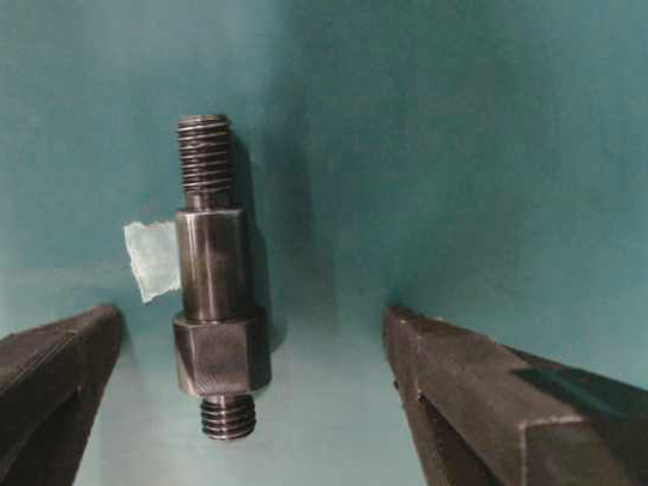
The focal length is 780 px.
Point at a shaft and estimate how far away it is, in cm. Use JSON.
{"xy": [215, 266], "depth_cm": 15.1}
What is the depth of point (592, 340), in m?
0.169
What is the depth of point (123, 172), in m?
0.157
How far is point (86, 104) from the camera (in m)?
0.153
